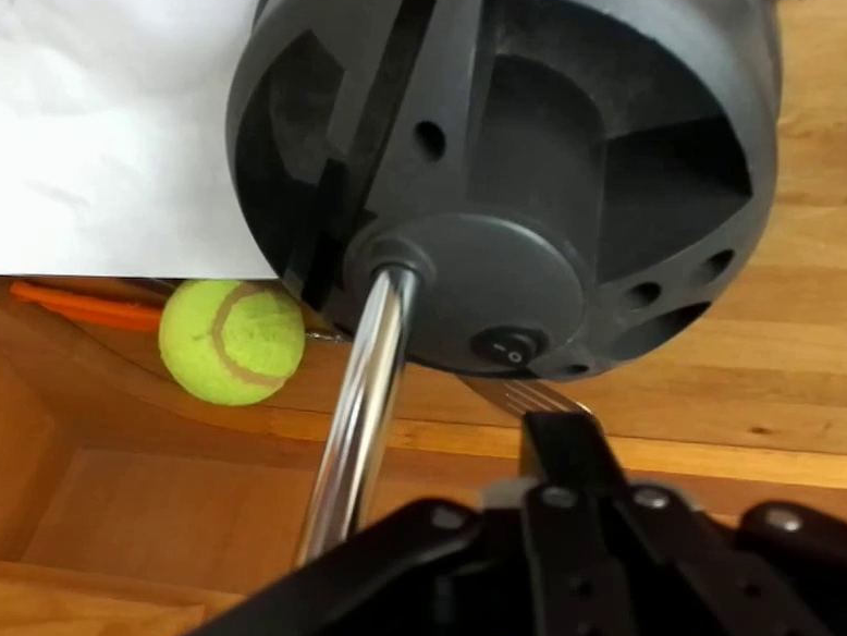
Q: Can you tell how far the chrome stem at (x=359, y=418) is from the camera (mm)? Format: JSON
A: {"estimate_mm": 184}
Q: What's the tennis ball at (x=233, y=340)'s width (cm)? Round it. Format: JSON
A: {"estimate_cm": 6}
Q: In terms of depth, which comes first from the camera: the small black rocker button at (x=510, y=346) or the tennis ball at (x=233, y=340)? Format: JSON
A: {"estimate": "small black rocker button"}
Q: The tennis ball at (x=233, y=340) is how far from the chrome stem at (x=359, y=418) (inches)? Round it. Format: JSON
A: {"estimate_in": 6}
